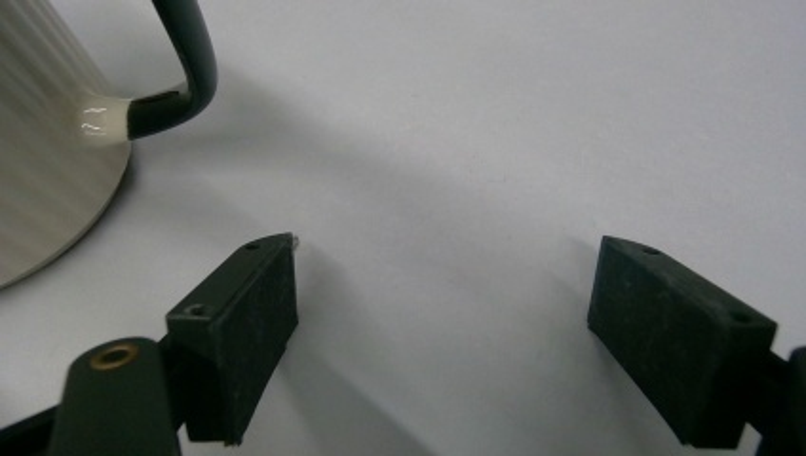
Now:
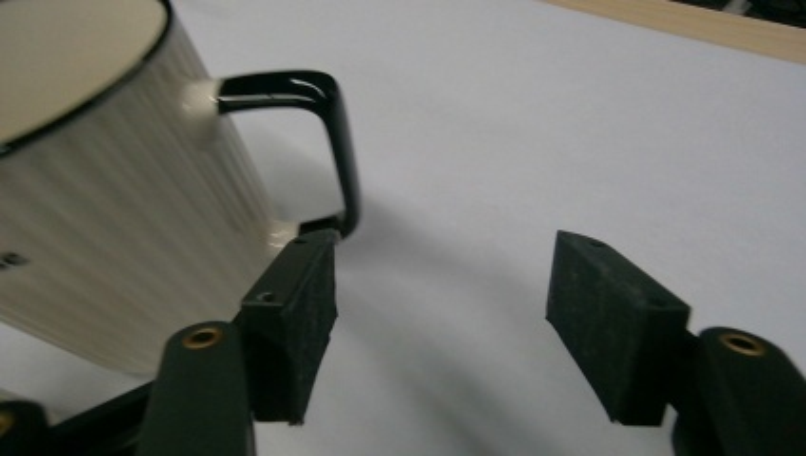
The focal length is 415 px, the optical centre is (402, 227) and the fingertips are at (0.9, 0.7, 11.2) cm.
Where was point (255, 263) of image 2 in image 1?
[63, 154]
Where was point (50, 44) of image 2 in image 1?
out of view
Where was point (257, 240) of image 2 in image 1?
[62, 121]
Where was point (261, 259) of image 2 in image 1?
[73, 147]
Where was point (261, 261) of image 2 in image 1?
[73, 150]
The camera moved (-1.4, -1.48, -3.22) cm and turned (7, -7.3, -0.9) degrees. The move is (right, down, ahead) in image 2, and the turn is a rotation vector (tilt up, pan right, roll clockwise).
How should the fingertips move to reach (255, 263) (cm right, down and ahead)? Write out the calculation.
Match in image 1: (63, 154)
Lens distortion: small
Corrected for the turn = (63, 154) rotated by (-7, 7.3, 0.9) degrees = (148, 205)
Parallax in x = 148 - 255 = -107 px
Pixels from centre = 148 - 402 = -254 px
Depth = (focal length * move right - pixels from centre * move ahead) / parallax = (415 * (-1.4) - (-254) * (-3.22)) / (-107) = (-581 - 817.88) / (-107) = -1398.88 / (-107) = 13.1 cm
Right of the camera = (x - centre x) * depth / focal length = (255 - 402) * 13.1 / 415 = -4.6 cm
Down from the camera = (y - centre y) * depth / focal length = (263 - 227) * 13.1 / 415 = 1.1 cm
From the fingertips = (right, down, depth) - fingertips = (-4.6, 1.1, 13.1) - (0.9, 0.7, 11.2) = (-5.5, 0.4, 1.9) cm
Between the fingers? no
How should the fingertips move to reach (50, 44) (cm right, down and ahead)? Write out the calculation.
Match in image 1: out of view, so can't triangulate
Depth by eye ~ 12.7 cm
Right of the camera ~ -10.9 cm
Down from the camera ~ -5.7 cm
From the fingertips = (right, down, depth) - fingertips = (-10.9, -5.7, 12.7) - (0.9, 0.7, 11.2) = (-11.8, -6.4, 1.5) cm
Between the fingers? no
